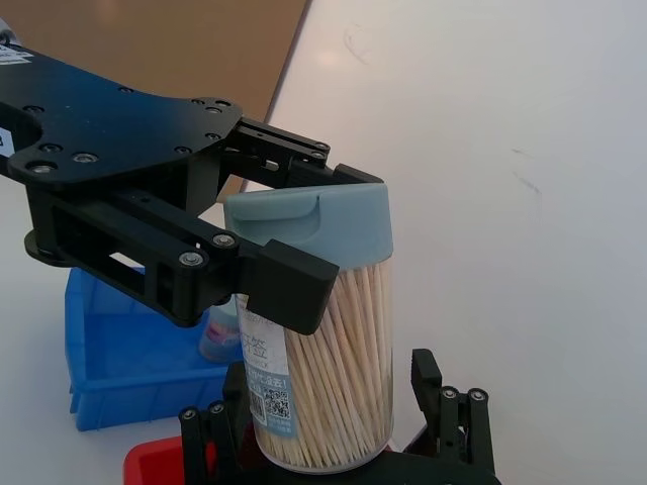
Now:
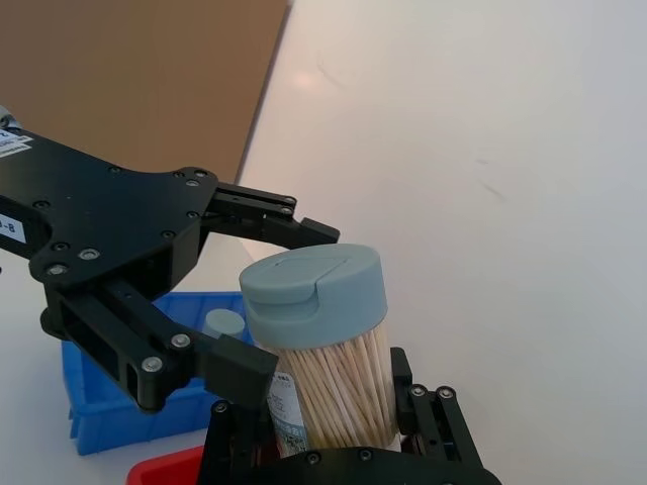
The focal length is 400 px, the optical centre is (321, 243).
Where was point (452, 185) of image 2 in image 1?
[482, 173]
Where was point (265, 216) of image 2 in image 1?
moved
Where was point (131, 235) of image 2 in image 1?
moved
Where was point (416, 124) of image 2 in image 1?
[446, 107]
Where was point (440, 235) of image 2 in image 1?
[465, 226]
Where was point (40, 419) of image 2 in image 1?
[41, 392]
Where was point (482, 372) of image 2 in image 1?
[502, 373]
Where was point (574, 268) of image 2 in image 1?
[615, 269]
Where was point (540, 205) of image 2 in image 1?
[580, 199]
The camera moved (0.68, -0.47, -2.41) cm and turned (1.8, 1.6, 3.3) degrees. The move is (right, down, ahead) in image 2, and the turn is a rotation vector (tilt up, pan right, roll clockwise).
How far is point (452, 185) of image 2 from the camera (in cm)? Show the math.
Same point in image 1: (482, 173)
Lens distortion: small
Corrected for the turn = (482, 173) rotated by (-1.8, -1.6, -3.3) degrees = (465, 178)
Shift in x = 465 - 452 = 13 px
Pixels from centre = 465 - 321 = 144 px
Depth = (focal length * move right - pixels from centre * move ahead) / shift = (400 * 0.68 - 144 * (-2.41)) / 13 = (272 - (-347.04)) / 13 = 619.04 / 13 = 47.6 cm
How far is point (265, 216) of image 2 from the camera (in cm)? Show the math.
Same point in image 1: it moved, so can't triangulate
Depth: about 18.6 cm
